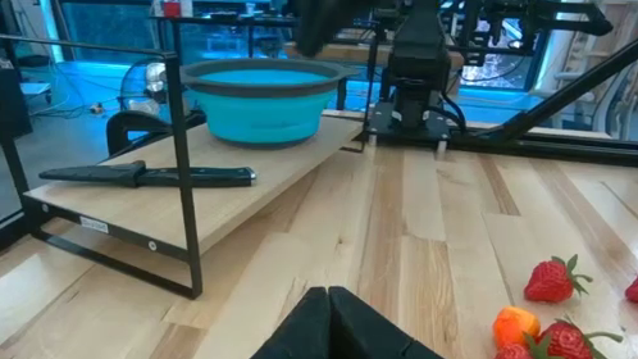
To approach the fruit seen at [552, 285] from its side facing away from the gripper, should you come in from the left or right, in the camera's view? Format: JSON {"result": "right"}
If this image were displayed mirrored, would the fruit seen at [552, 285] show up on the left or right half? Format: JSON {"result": "left"}
